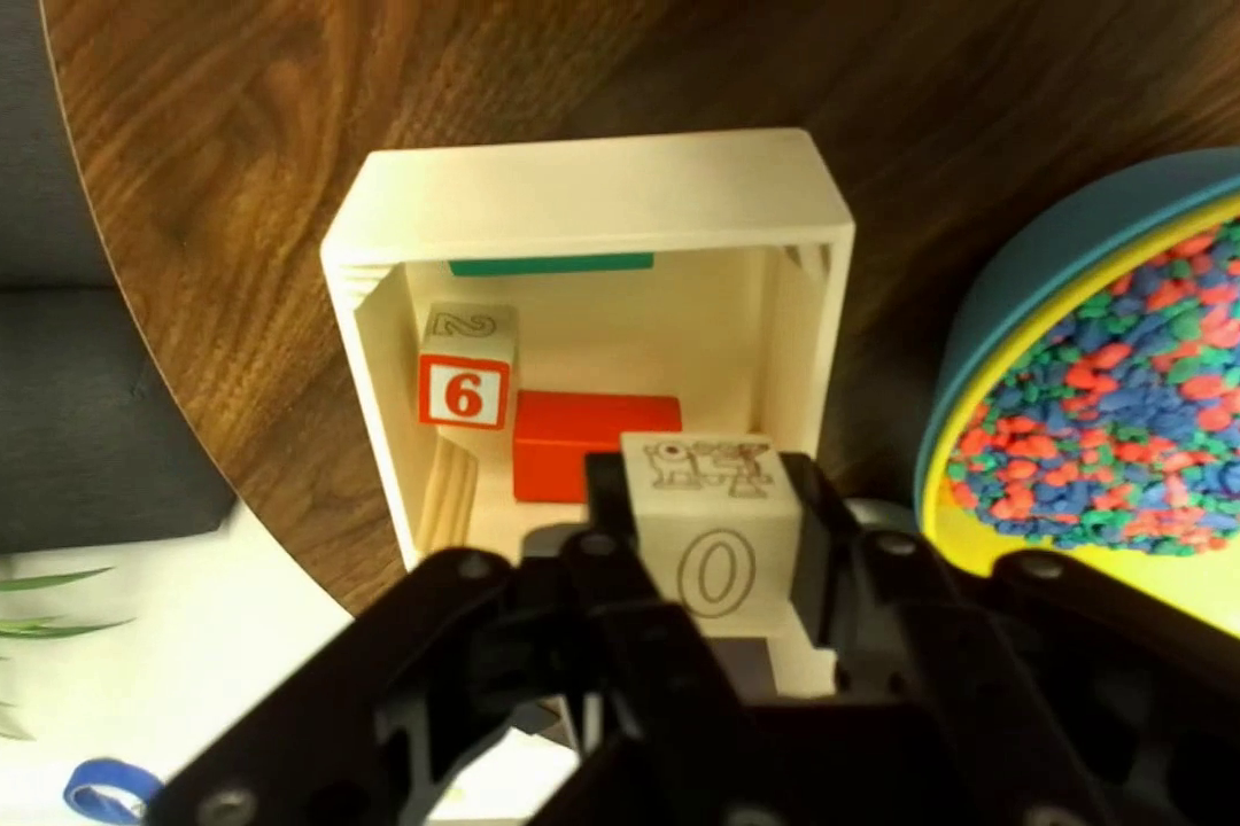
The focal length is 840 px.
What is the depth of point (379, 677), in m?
0.10
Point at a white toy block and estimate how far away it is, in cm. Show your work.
Pixel: (466, 353)
Opposite edges: (461, 426), (471, 304)
Size in pixels = √((471 − 461)² + (426 − 304)²) = 122 px
Actual size ≈ 4.1 cm
Depth = focal length × actual size / size in pixels = 840 × 4.1 / 122 = 28.2 cm
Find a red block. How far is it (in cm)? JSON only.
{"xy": [573, 426], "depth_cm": 29.9}
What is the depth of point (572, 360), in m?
0.30
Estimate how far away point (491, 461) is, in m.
0.32
